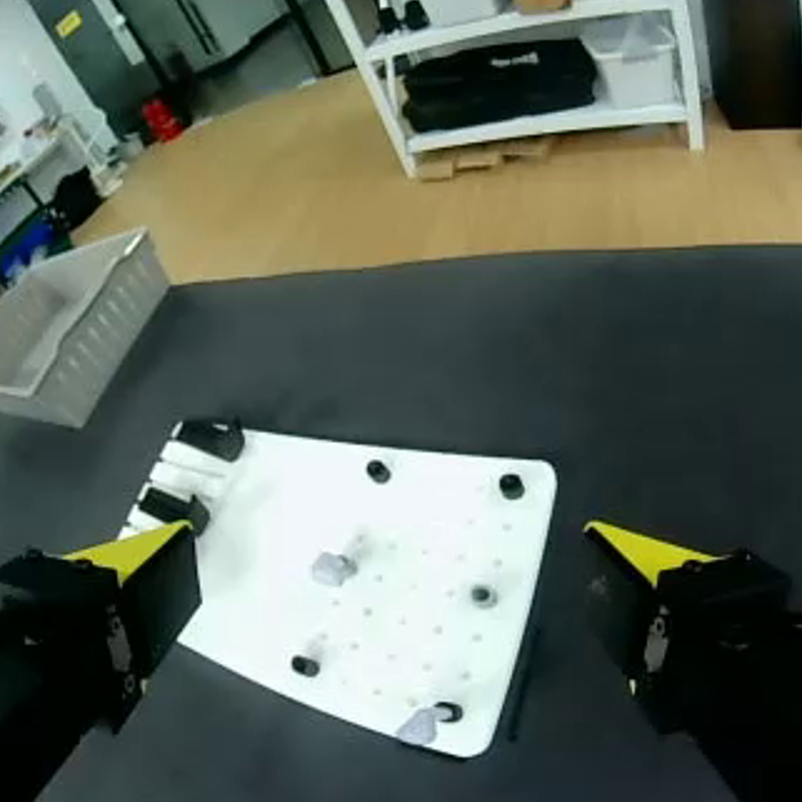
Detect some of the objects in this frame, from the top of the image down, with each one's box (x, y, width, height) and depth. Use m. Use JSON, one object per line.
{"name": "white storage bin", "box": [582, 20, 98, 87], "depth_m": 1.504}
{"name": "black bag", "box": [402, 40, 195, 92], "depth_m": 1.816}
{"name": "white metal shelf", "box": [407, 100, 280, 52], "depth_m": 1.701}
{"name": "black bag", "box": [50, 167, 52, 65], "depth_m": 3.790}
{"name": "white pegboard", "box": [150, 432, 407, 325], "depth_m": 0.264}

